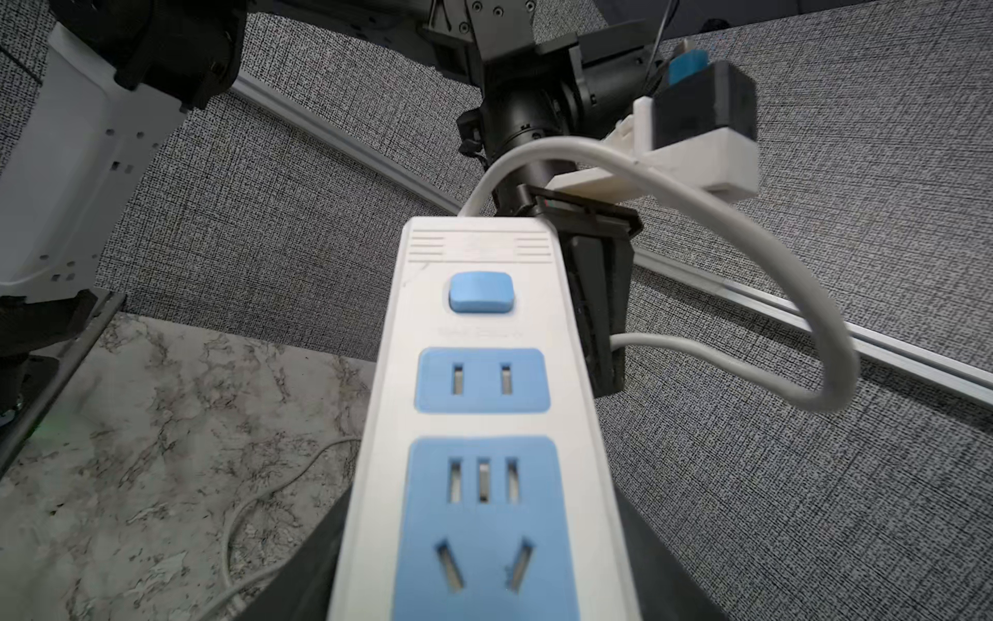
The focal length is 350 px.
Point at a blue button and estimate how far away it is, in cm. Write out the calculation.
Position in the image: (481, 292)
Edges: (449, 292), (513, 292)
Span in the image = 513 − 449 = 64 px
Actual span ≈ 2.0 cm
Distance = focal length × actual span / span in the image = 350 × 2.0 / 64 = 10.9 cm
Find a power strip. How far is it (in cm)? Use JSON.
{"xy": [484, 525], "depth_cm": 7.5}
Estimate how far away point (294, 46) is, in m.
0.606
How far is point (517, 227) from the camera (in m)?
0.127
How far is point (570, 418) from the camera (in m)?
0.087
